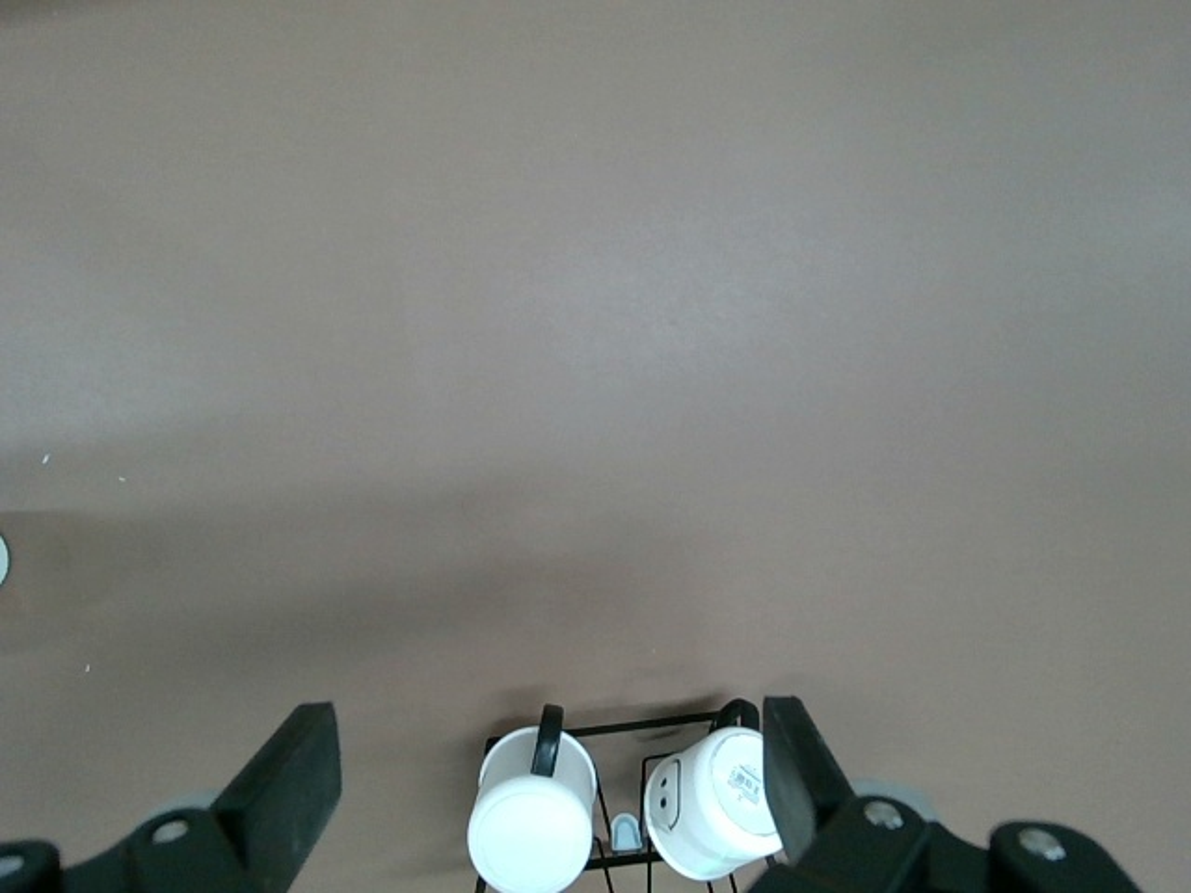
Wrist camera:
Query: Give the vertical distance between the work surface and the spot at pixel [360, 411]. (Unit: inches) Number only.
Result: 0.0
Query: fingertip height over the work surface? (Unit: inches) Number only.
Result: 18.1
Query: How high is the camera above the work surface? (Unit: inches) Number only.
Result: 24.3
